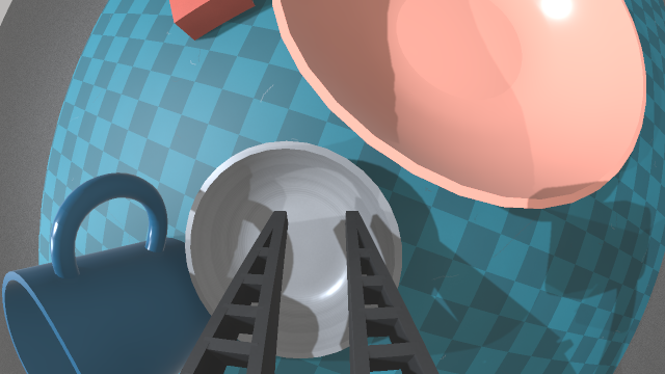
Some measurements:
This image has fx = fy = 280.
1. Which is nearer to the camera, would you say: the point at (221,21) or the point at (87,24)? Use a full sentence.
In this photo, of the point at (221,21) and the point at (87,24), the one closer to the camera is the point at (221,21).
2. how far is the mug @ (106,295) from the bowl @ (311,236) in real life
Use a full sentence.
The estimated distance from the mug @ (106,295) to the bowl @ (311,236) is 92 mm.
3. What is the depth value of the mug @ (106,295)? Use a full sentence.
From the viewpoint of this photo, the mug @ (106,295) is 72 mm away.
